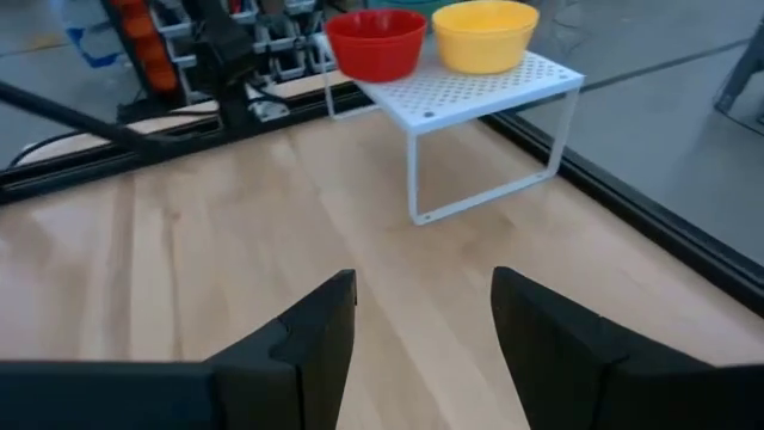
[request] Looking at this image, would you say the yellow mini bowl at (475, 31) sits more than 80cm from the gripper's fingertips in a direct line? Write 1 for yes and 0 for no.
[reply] 0
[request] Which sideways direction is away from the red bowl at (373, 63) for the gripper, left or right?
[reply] Right.
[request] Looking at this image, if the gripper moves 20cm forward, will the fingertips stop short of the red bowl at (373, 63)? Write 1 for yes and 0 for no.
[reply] 1
